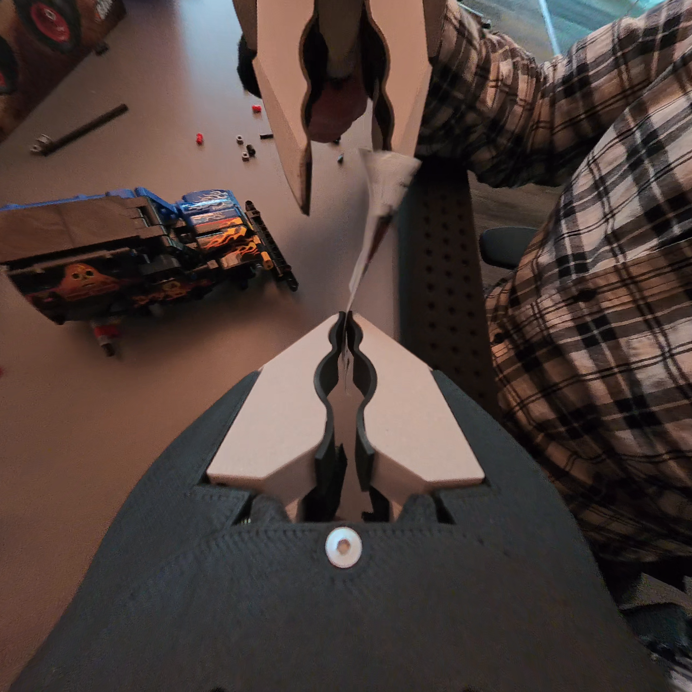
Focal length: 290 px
(1) Need depth of the spot at [372, 208] from the camera. In cm, please. Format: JSON
Solution: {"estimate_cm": 12.7}
(2) What depth would a depth sensor at the camera report for the spot at [428, 598]? In cm, please. Format: JSON
Solution: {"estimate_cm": 4.3}
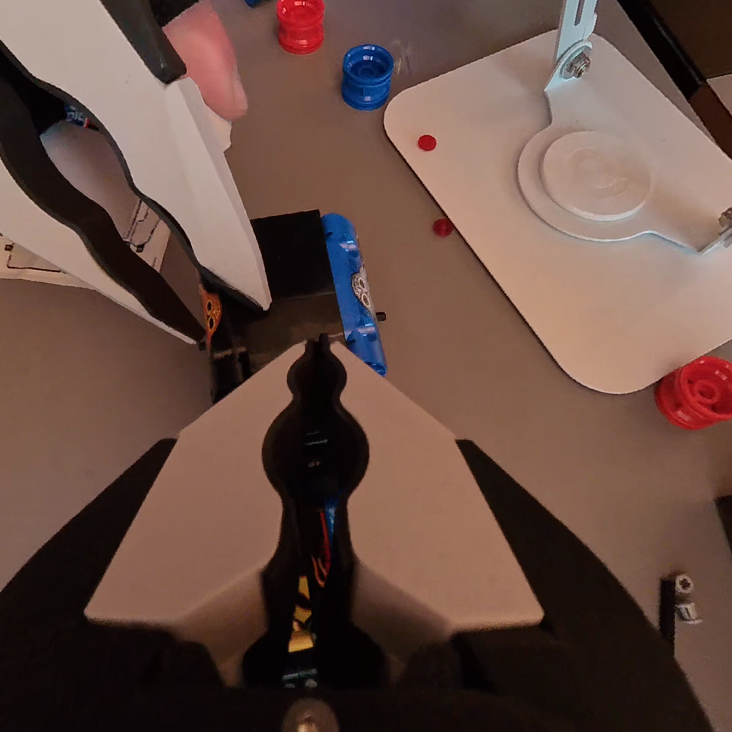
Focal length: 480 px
(3) Need depth of the spot at [268, 571] from the camera. In cm, please. Format: JSON
Solution: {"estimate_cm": 6.7}
(4) What depth would a depth sensor at the camera report for the spot at [93, 156]? In cm, please. Format: JSON
Solution: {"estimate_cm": 28.6}
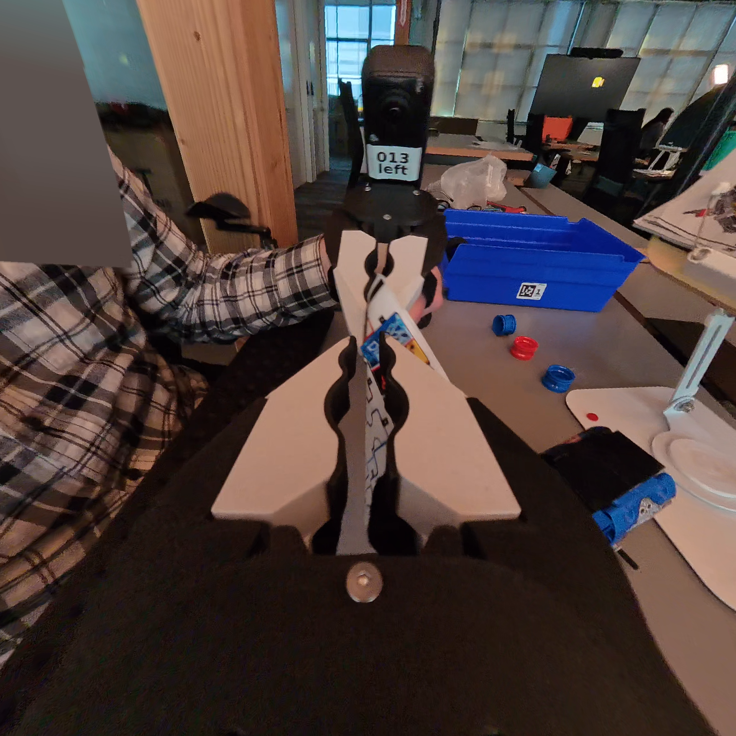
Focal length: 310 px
(5) Need depth of the spot at [689, 108] from the camera. In cm, please. Format: JSON
Solution: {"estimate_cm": 211.2}
(6) What depth would a depth sensor at the camera report for the spot at [327, 471]? In cm, please. Format: JSON
Solution: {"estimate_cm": 7.2}
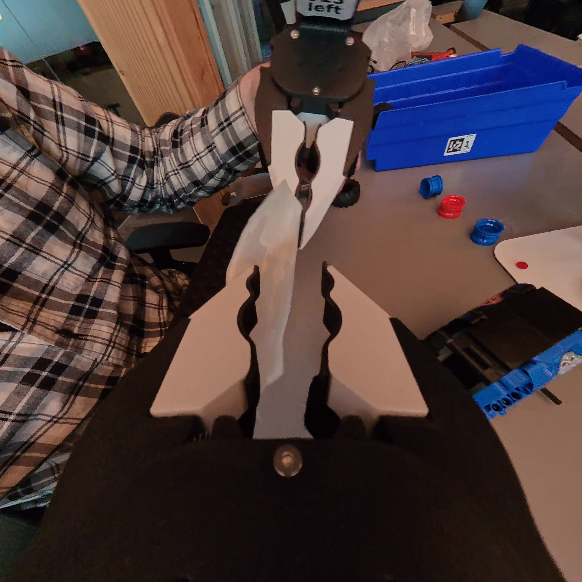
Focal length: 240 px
(7) Need depth of the spot at [0, 221] from the camera. In cm, please. Format: JSON
Solution: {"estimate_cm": 21.4}
(8) What depth would a depth sensor at the camera report for the spot at [60, 448]? In cm, please. Format: JSON
Solution: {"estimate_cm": 25.3}
